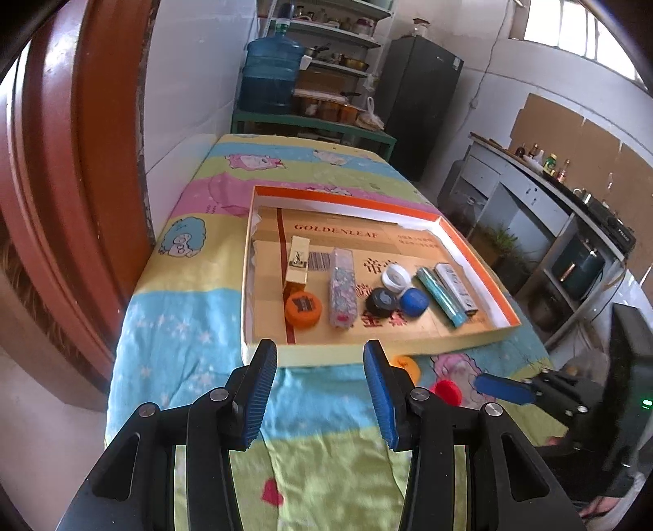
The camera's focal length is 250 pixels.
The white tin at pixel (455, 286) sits 27.5 centimeters from the camera.
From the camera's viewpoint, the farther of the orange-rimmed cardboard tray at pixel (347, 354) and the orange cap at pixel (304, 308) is the orange cap.
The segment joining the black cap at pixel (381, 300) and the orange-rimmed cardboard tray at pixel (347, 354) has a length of 7.6 centimeters.
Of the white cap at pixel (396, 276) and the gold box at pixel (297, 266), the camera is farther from the white cap.
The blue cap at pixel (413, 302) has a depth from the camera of 23.6 centimeters.
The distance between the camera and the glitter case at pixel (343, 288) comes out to 21.3 centimeters.
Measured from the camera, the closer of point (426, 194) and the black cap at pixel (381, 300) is the black cap at pixel (381, 300).
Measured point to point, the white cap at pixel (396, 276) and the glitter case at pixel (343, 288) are 7.9 centimeters apart.
